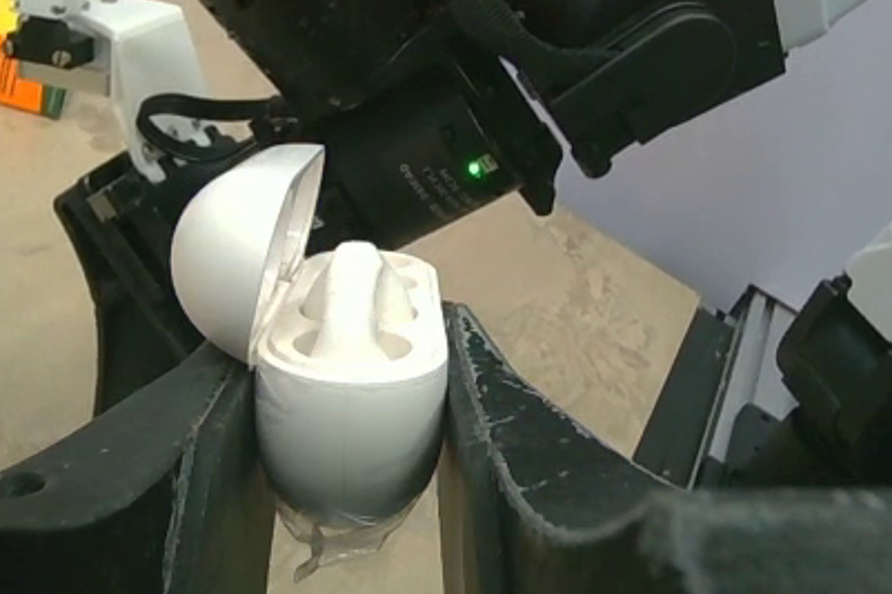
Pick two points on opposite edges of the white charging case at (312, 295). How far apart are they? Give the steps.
True size ≈ 5.1 cm
Edges: (245, 163), (414, 496)
Size in the image = √((414 − 245)² + (496 − 163)²) = 373 px
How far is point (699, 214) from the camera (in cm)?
74.3
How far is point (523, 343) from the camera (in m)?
0.55
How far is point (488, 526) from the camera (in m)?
0.06
